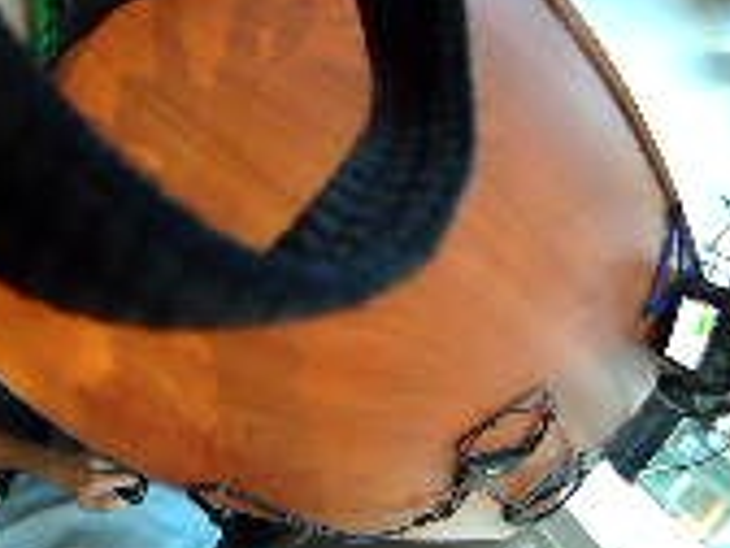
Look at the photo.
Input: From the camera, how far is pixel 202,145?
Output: About 7.6 in.
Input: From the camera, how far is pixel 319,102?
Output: About 7.9 in.
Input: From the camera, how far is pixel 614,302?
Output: About 14.5 in.
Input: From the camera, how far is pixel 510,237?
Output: About 11.1 in.
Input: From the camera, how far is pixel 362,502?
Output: About 15.1 in.
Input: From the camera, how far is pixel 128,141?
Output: About 7.0 in.
